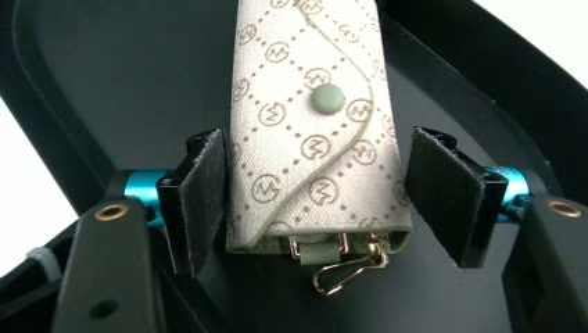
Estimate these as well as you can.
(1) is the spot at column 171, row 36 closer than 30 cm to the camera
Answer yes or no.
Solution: Yes.
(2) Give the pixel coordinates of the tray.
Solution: column 125, row 83
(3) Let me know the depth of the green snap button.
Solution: 8.6 cm.
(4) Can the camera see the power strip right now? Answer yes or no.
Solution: No.
